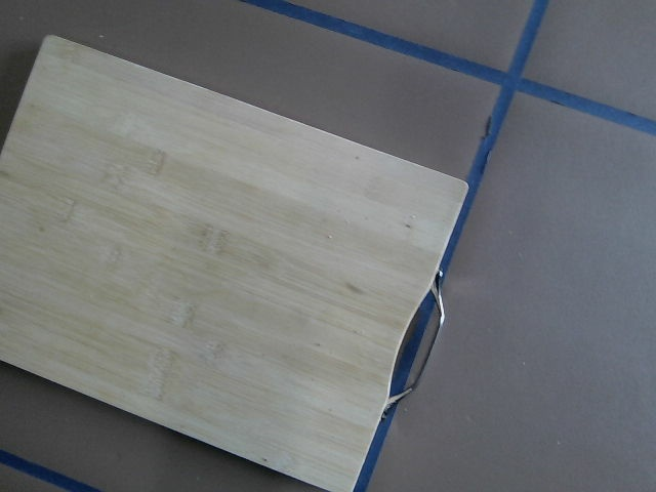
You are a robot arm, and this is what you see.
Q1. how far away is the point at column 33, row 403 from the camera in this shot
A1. 36.8 cm

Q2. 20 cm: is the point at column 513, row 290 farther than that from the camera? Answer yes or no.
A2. Yes

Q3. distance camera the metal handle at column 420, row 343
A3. 35.7 cm

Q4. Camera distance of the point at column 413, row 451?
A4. 35.7 cm

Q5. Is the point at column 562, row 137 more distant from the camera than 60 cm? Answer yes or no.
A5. No

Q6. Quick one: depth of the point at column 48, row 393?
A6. 36.8 cm

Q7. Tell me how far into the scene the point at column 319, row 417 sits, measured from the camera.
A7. 35.0 cm

